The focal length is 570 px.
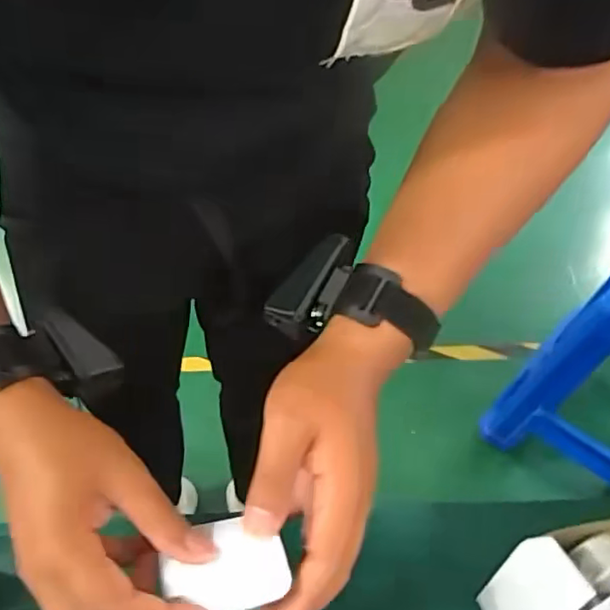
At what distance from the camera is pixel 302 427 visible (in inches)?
11.82

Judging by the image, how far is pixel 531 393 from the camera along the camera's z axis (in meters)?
1.246

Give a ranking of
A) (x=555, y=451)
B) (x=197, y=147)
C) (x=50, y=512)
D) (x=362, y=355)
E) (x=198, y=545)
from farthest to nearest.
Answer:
1. (x=555, y=451)
2. (x=197, y=147)
3. (x=362, y=355)
4. (x=198, y=545)
5. (x=50, y=512)

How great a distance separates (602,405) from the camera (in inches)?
58.80

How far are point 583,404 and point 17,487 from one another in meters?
1.520

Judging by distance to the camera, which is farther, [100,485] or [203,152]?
[203,152]

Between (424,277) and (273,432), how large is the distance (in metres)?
0.127

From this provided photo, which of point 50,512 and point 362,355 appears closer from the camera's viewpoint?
point 50,512

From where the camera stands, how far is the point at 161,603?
0.799 ft

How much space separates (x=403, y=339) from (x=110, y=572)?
20.7 cm

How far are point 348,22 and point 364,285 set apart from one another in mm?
136

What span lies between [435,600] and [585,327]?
920 mm

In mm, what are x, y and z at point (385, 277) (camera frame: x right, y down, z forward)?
(44, -13, 344)

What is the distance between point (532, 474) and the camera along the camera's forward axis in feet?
4.059

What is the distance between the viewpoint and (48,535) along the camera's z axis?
0.771 ft

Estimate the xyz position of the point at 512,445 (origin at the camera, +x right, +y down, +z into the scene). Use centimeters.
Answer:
(44.4, 31.5, 128.9)

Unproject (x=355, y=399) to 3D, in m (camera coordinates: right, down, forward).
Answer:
(0.026, 0.053, 0.315)

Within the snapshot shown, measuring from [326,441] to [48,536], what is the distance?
0.145m

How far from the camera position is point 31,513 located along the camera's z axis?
0.793 feet

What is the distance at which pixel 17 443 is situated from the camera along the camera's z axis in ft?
0.864

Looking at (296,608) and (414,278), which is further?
(414,278)

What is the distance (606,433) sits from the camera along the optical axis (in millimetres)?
1461

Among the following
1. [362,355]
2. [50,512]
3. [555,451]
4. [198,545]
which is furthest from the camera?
[555,451]
